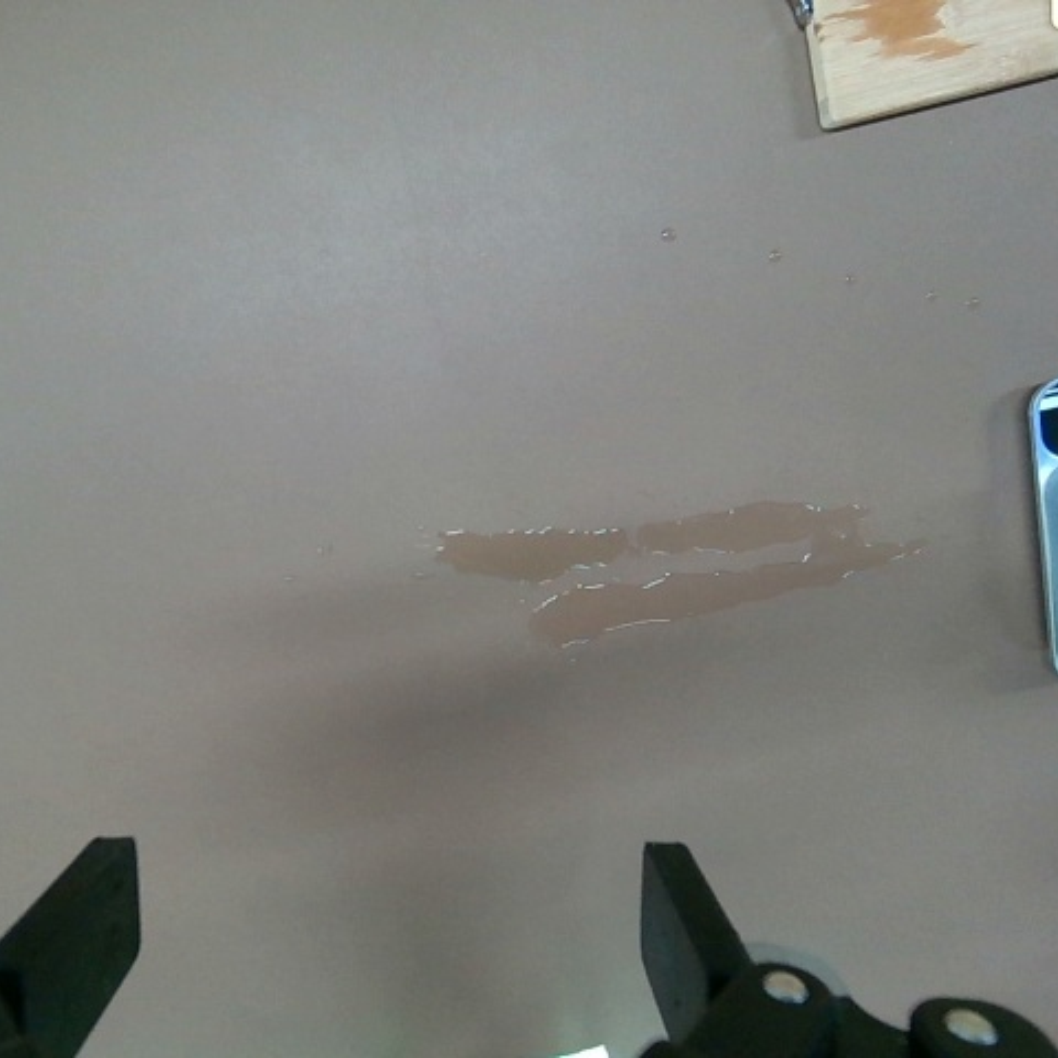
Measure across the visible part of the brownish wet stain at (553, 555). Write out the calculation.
True span ≈ 12.0 cm
Endpoints: (437, 555), (618, 555)
Span in pixels = 618 - 437 = 181 px
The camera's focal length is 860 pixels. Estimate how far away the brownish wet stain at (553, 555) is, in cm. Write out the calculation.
Distance = focal length * true span / span in pixels = 860 * 12.0 / 181 = 57.0 cm
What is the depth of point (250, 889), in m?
0.62
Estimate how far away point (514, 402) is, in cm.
54.7
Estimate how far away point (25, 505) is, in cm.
56.2
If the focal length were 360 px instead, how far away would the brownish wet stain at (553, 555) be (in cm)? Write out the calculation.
Distance = focal length * true span / span in pixels = 360 * 12.0 / 181 = 23.9 cm
